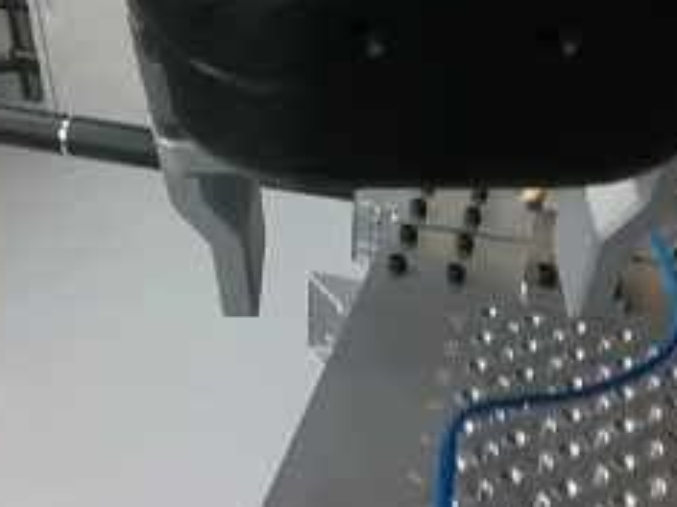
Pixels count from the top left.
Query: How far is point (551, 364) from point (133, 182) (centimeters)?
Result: 166.1 cm
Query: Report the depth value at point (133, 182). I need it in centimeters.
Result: 193.5 cm
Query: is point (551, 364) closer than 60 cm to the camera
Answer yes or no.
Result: Yes
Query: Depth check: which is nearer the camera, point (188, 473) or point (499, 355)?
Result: Point (499, 355)
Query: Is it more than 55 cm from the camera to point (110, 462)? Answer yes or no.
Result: Yes
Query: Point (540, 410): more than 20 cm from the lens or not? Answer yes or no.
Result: Yes
